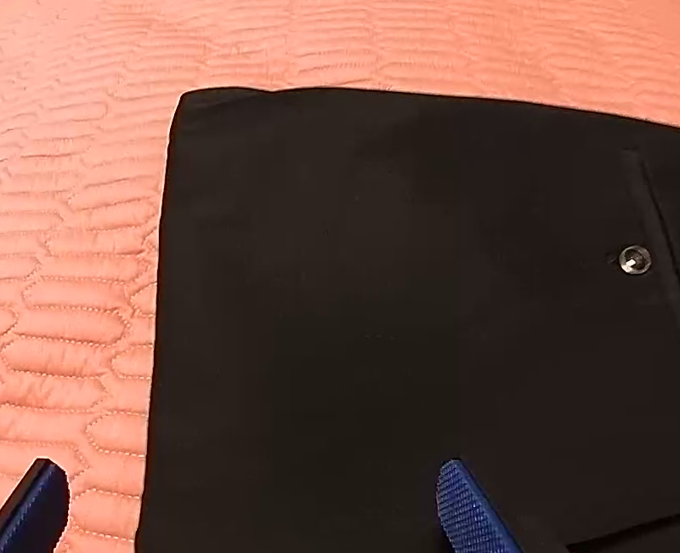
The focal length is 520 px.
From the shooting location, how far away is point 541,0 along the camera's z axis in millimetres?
421

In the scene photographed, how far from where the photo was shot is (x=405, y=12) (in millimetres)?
400

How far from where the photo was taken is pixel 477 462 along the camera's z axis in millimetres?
173

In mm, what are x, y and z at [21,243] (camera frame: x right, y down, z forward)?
(-176, -22, 257)

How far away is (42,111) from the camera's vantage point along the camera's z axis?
346 millimetres

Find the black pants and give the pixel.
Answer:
[421,333]

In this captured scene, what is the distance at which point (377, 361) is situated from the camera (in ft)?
0.66

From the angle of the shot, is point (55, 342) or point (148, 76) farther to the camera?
point (148, 76)

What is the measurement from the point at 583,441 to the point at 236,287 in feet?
0.50

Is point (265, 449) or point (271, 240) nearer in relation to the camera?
point (265, 449)

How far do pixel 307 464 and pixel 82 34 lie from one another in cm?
45.5

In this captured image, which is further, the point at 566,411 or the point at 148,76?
the point at 148,76

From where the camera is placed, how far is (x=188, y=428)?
190mm

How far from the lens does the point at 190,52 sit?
1.232ft

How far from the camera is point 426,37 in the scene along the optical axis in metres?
0.37

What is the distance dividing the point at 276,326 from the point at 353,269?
4.1 centimetres

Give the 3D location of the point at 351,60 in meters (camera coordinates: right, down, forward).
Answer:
(0.012, -0.152, 0.353)

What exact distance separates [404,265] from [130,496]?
0.480 ft
